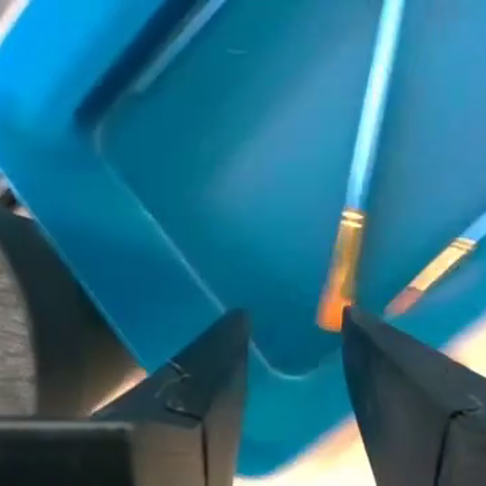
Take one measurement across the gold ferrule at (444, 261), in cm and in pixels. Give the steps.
Real span ~ 3.0 cm
Endpoints: (413, 288), (470, 239)
Span in the image = sqrt((470 - 413)**2 + (288 - 239)**2) = 75 px
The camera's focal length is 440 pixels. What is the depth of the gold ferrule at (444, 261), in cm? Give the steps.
Distance from the camera = focal length * real span / span in the image = 440 * 3.0 / 75 = 17.6 cm
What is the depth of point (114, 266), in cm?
17.4
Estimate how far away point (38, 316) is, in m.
0.13
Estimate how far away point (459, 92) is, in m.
0.18
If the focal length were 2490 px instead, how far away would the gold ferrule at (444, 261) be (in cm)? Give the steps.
Distance from the camera = focal length * real span / span in the image = 2490 * 3.0 / 75 = 99.6 cm
